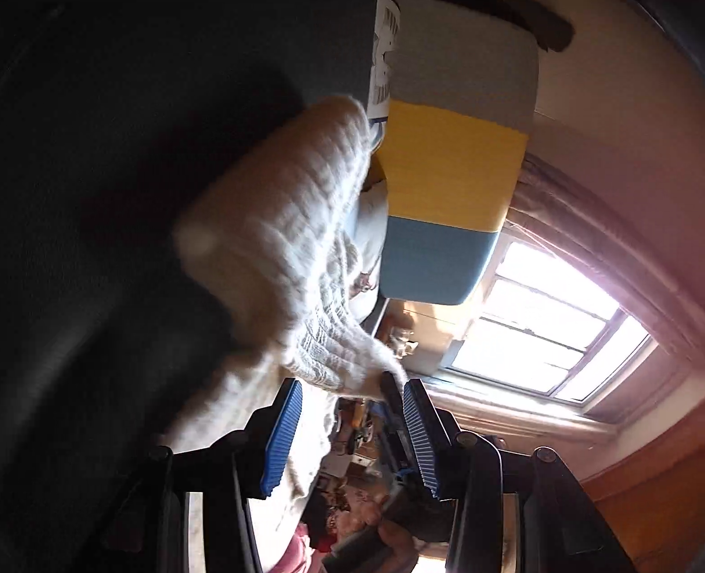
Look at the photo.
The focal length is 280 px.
camera to the point at x=386, y=157 distance pls
Approx. 75cm.
Depth to the point at x=253, y=183, please.
Approx. 10cm.
Measure the straight-line distance from the point at x=359, y=473 to the point at x=485, y=421.
Approx. 156cm.
6cm: is the point at x=156, y=404 farther than that from the camera? Write 1 for yes and 0 for no.
1
